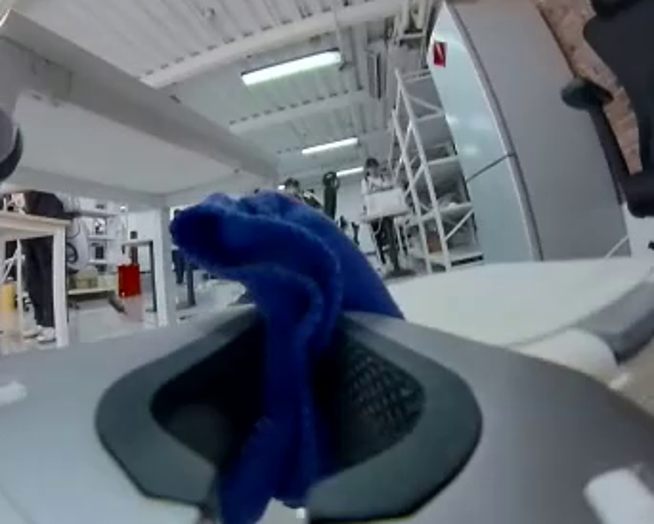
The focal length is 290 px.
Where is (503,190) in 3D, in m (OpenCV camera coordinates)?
(0.760, -0.263, 1.127)

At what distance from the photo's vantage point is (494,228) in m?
1.311

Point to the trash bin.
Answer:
[578, 303]

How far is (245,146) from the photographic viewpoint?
67.2cm

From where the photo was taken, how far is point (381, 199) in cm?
320.2

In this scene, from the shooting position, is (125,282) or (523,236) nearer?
(523,236)

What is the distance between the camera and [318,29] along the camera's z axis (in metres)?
2.285

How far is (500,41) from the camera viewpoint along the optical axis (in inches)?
38.46

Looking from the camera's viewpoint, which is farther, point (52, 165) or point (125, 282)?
point (125, 282)

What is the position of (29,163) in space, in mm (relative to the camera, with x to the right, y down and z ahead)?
(-749, -187, 487)

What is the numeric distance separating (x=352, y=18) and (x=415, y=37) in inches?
28.91

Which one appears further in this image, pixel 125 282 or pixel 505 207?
pixel 125 282

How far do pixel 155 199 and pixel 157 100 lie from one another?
67.1 centimetres

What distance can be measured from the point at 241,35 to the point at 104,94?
3037mm

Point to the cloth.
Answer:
(287,318)

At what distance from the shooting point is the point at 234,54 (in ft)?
7.987

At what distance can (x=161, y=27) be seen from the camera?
6.434 feet

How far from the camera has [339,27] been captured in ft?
7.453

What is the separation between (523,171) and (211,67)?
3.166 meters
